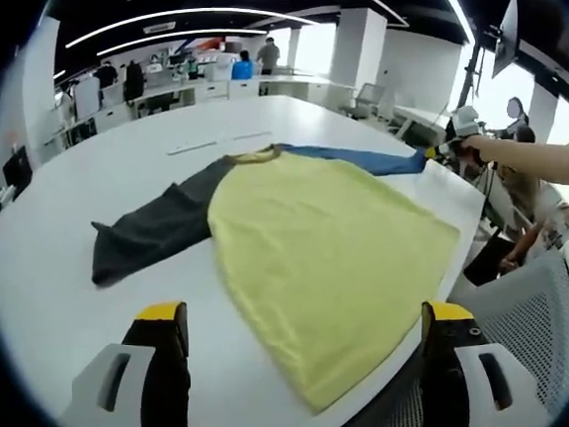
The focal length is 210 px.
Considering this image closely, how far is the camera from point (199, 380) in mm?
133

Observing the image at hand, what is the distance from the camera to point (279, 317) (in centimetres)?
18.7

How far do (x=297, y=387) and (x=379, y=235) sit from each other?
0.746 feet

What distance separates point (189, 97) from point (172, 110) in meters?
1.613

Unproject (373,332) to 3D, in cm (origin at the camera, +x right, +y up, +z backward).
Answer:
(8.8, -12.1, -17.3)

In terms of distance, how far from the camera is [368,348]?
16.0 centimetres

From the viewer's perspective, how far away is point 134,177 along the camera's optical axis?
1.213 feet

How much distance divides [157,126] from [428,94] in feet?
15.385

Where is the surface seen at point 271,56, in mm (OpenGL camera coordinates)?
(-347, 3192, -3404)

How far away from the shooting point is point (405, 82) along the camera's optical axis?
10.825ft

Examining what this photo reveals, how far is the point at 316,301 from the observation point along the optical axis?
0.660 ft

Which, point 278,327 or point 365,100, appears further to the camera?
point 365,100

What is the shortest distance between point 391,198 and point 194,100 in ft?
7.772

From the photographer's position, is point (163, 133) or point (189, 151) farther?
point (163, 133)

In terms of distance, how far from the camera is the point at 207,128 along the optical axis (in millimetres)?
596

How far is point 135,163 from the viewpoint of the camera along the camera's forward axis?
417 millimetres

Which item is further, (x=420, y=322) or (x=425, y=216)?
(x=425, y=216)
